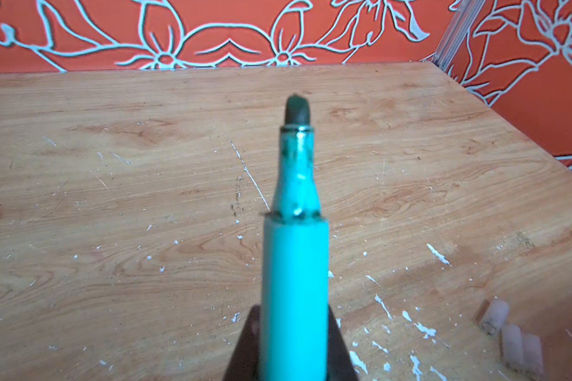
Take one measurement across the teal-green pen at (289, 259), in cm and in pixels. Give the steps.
True size ≈ 1.4 cm
Edge pixels: (264, 259), (328, 261)
Apparent size = sqrt((328 - 264)^2 + (261 - 259)^2) = 64 px
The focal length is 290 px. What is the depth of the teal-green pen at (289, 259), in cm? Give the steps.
Distance = focal length * true size / apparent size = 290 * 1.4 / 64 = 6.3 cm
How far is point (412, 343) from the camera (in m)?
0.27
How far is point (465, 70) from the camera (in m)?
0.75
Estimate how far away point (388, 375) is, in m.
0.25
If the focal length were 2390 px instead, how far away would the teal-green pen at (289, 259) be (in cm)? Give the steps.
Distance = focal length * true size / apparent size = 2390 * 1.4 / 64 = 52.3 cm
